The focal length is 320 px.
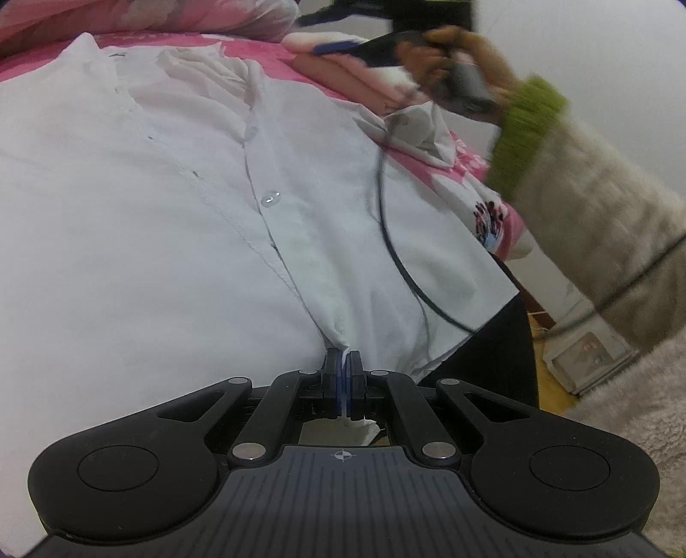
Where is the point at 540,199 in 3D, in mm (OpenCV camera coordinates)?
(181, -78, 251)

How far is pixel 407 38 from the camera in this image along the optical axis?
230 mm

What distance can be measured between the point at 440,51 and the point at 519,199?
0.510ft

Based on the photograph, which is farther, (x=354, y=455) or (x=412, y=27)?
(x=412, y=27)

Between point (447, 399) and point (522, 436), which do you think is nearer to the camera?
point (522, 436)

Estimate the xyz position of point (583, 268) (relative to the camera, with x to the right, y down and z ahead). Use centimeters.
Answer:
(22.5, -1.5, 24.3)

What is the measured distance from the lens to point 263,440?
68 millimetres

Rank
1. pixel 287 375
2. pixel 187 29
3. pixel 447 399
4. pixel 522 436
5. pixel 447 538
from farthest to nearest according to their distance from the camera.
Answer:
1. pixel 187 29
2. pixel 287 375
3. pixel 447 399
4. pixel 522 436
5. pixel 447 538

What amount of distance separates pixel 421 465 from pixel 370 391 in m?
0.052

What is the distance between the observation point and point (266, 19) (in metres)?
0.542

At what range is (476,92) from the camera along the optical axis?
0.694 feet

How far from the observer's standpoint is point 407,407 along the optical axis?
85 millimetres

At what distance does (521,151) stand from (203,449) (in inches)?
11.97

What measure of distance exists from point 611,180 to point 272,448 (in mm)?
309

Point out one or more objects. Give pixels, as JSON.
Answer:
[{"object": "pink bed cover", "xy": [275, 52]}, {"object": "black cable", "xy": [406, 274]}, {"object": "white button-up shirt", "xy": [172, 223]}]

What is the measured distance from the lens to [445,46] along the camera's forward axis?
214mm

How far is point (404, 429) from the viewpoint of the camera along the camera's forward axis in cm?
7.4

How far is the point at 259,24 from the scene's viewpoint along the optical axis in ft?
1.780
